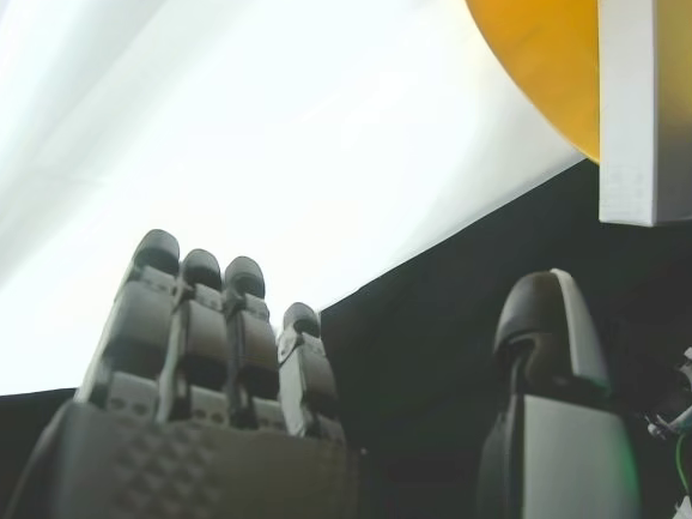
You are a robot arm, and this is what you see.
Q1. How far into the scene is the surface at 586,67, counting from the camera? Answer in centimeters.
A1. Roughly 31.5 cm

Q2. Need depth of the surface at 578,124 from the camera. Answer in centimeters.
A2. Roughly 32.0 cm

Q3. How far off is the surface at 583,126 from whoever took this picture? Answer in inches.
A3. Roughly 12.5 in

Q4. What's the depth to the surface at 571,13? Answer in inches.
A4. Roughly 12.2 in

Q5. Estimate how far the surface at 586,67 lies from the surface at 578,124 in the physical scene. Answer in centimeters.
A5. Roughly 4.1 cm

